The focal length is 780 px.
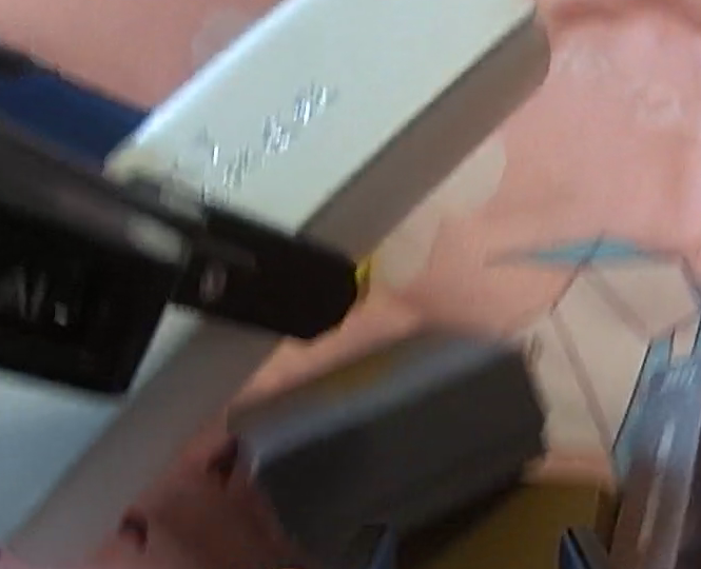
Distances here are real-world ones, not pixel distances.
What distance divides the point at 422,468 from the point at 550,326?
9.9cm

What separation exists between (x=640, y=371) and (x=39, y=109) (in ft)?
0.64

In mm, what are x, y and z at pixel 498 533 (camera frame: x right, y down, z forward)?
(38, 65, 196)

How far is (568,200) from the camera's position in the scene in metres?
0.28

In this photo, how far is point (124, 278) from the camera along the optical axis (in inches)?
4.26

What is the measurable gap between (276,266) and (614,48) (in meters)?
0.23

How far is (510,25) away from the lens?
0.16 m

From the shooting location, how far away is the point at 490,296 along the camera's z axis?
27.0 centimetres

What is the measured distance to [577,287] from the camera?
0.861 feet

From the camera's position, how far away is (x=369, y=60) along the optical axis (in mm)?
167

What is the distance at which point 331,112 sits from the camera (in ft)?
0.54

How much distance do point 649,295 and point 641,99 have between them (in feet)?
0.30

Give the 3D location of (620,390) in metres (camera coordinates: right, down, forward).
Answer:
(0.087, 0.034, 0.245)

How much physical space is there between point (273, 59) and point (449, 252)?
0.413 ft

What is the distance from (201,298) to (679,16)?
27.8 centimetres

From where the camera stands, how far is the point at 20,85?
170 millimetres

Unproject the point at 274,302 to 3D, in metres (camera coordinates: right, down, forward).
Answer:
(-0.014, 0.003, 0.144)

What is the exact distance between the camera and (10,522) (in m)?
0.14
